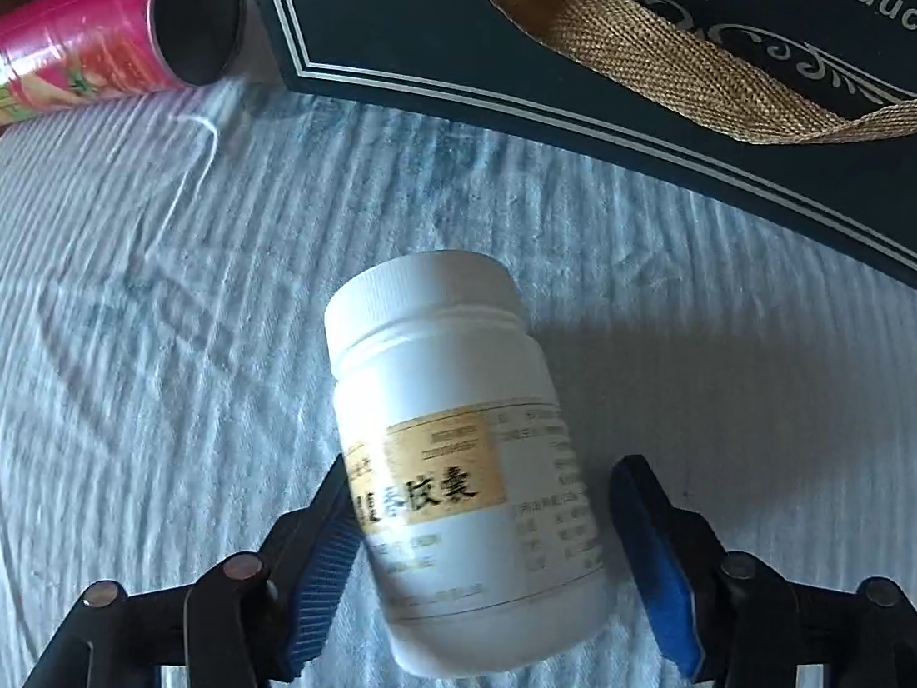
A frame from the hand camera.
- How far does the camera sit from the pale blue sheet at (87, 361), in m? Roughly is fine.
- 0.13 m
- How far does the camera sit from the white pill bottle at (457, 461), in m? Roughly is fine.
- 0.08 m
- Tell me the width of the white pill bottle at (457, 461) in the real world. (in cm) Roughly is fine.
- 4 cm
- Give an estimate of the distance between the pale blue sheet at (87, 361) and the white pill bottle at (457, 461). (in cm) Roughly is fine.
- 14 cm
